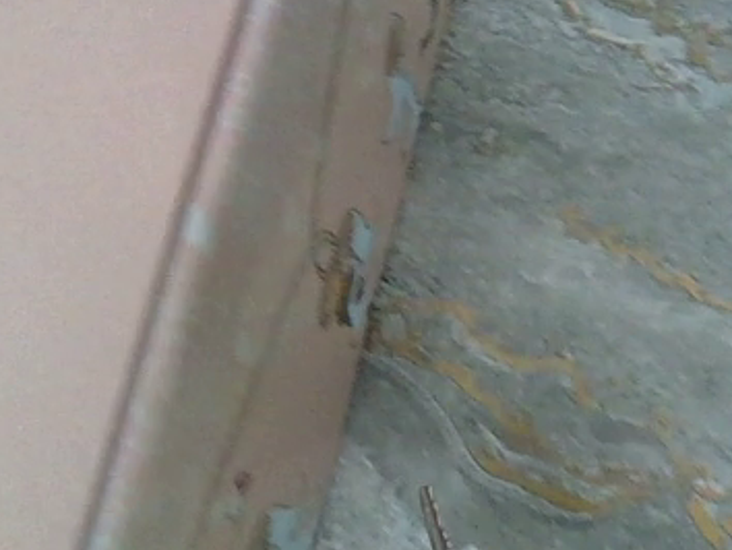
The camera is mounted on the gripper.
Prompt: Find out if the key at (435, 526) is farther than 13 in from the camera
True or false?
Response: false

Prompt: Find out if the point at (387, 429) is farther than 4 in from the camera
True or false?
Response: true

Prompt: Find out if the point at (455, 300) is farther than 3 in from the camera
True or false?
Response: true

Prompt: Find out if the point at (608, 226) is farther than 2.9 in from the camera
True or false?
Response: true

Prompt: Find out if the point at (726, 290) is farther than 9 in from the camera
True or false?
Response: false

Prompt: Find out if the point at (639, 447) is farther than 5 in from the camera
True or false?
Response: true

